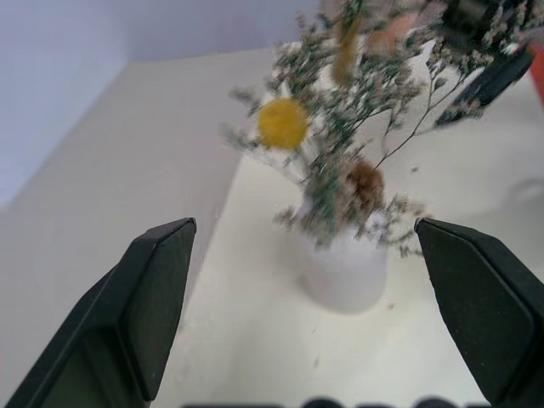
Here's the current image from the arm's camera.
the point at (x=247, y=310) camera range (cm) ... 31.2
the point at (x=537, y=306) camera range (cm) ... 6.0
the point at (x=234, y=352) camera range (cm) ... 29.2
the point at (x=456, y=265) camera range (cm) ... 8.3
